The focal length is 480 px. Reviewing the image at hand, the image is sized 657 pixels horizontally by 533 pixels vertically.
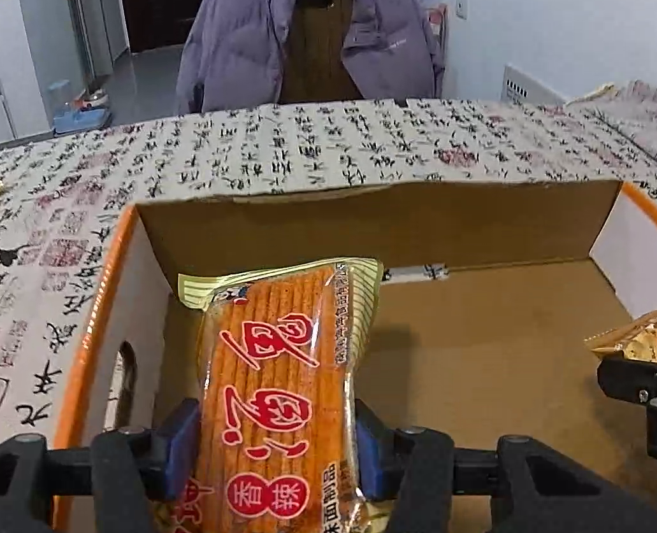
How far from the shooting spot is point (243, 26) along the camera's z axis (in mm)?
960

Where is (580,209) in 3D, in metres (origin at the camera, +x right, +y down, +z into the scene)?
(0.175, -0.041, 0.296)

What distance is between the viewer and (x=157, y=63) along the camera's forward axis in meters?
3.556

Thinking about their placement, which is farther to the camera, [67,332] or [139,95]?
[139,95]

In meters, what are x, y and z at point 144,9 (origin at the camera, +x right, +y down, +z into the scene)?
(-1.644, -2.460, 3.775)

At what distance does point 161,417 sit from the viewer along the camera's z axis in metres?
0.221

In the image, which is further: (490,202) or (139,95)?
(139,95)

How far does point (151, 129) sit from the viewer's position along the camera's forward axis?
1.700 feet

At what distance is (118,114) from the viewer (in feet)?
8.451

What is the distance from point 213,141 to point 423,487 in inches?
18.23

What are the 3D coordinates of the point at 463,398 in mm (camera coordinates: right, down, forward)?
(72, 68, 237)

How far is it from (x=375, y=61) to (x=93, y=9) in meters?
3.209

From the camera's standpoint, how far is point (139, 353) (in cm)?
21.9

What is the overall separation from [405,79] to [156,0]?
12.555 ft

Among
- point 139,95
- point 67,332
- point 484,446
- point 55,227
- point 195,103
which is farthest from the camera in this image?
point 139,95

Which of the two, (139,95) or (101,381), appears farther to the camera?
(139,95)

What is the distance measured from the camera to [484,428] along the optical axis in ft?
0.730

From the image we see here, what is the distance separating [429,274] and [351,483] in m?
0.200

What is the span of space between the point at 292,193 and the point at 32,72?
2.594m

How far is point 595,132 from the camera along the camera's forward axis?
0.551 meters

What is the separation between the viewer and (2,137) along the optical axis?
2216 mm

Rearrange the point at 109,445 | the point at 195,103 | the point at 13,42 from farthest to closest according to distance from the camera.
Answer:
the point at 13,42 → the point at 195,103 → the point at 109,445

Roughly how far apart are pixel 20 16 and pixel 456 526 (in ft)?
9.040
